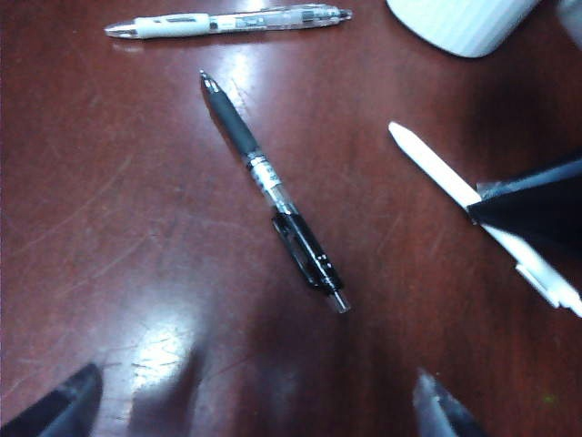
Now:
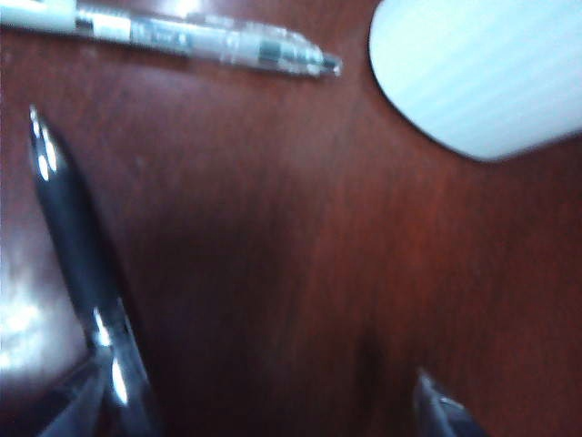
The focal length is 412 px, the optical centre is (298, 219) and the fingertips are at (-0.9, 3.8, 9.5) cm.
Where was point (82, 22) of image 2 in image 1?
[212, 24]
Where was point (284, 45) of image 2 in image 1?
[315, 11]
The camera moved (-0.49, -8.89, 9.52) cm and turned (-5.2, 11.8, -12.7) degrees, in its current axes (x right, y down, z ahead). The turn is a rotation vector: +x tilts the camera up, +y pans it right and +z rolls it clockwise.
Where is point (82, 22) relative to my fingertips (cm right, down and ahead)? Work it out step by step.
Match in image 1: (212, 24)
Lens distortion: small
Without the rotation = (212, 24) rotated by (5.2, -11.8, 12.7) degrees = (168, -63)
Parallax in x = 168 - 82 = 86 px
Pixels from centre = 168 - 298 = -130 px
Depth = (focal length * move right - pixels from centre * move ahead) / parallax = (412 * (-0.49) - (-130) * 9.52) / 86 = (-201.88 - (-1237.6)) / 86 = 1035.72 / 86 = 12.0 cm
Right of the camera = (x - centre x) * depth / focal length = (82 - 298) * 12.0 / 412 = -6.3 cm
Down from the camera = (y - centre y) * depth / focal length = (22 - 219) * 12.0 / 412 = -5.7 cm
From the fingertips = (right, down, depth) - fingertips = (-6.3, -5.7, 12.0) - (-0.9, 3.8, 9.5) = (-5.4, -9.5, 2.5) cm
If I closed now, would that point be between the fingertips? no
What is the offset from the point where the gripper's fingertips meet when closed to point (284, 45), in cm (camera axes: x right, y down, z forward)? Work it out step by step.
Match in image 1: (315, 11)
Lens distortion: small
Without the rotation = (315, 11) rotated by (5.2, -11.8, 12.7) degrees = (281, -39)
Parallax in y = -39 - 45 = -84 px
Pixels from centre = -39 - 219 = -258 px
Depth = (focal length * move down - pixels from centre * move ahead) / parallax = (412 * (-8.89) - (-258) * 9.52) / (-84) = (-3662.68 - (-2456.16)) / (-84) = -1206.52 / (-84) = 14.4 cm
Right of the camera = (x - centre x) * depth / focal length = (284 - 298) * 14.4 / 412 = -0.5 cm
Down from the camera = (y - centre y) * depth / focal length = (45 - 219) * 14.4 / 412 = -6.1 cm
From the fingertips = (right, down, depth) - fingertips = (-0.5, -6.1, 14.4) - (-0.9, 3.8, 9.5) = (0.4, -9.9, 4.9) cm
If I closed now, would that point be between the fingertips? no
